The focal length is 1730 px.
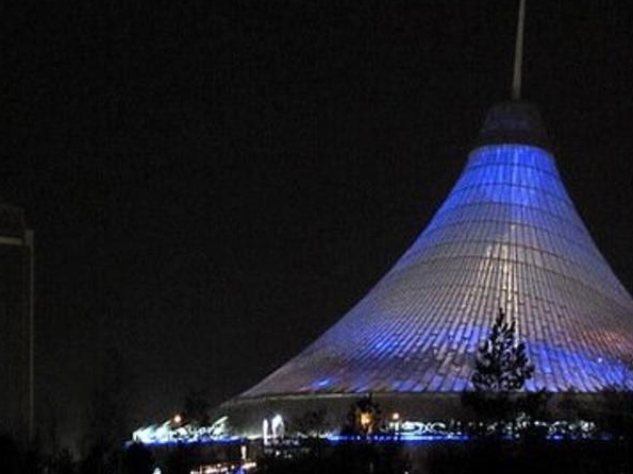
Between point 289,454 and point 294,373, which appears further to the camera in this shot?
point 294,373

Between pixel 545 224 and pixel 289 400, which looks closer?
pixel 289 400

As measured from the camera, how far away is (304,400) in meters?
65.5

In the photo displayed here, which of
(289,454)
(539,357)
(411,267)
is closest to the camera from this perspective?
(289,454)

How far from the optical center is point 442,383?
6300 cm

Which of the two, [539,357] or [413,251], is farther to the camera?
[413,251]

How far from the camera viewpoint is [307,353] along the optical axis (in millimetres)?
73753

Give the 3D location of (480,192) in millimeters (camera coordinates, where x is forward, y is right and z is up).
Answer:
(79812, 7482, 2014)

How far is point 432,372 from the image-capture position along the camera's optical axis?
64404mm

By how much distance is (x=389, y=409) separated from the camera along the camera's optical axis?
206ft

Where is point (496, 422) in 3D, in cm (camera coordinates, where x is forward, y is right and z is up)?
(3031, 312, -323)

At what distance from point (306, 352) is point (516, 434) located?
41901mm

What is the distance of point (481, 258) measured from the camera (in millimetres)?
74425

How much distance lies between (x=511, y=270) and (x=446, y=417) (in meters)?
11.7

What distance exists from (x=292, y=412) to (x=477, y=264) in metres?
12.6

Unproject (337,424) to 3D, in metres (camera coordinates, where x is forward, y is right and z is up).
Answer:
(62.45, 0.77, -6.76)

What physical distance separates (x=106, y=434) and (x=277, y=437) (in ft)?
63.2

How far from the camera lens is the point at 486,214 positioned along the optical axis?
77988 millimetres

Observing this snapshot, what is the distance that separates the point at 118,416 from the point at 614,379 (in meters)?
25.2

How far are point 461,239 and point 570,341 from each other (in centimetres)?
1019

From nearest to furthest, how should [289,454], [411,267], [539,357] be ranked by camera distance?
[289,454] → [539,357] → [411,267]

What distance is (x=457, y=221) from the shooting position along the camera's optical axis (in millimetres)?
78360

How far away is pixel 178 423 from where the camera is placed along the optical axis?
73.6 meters
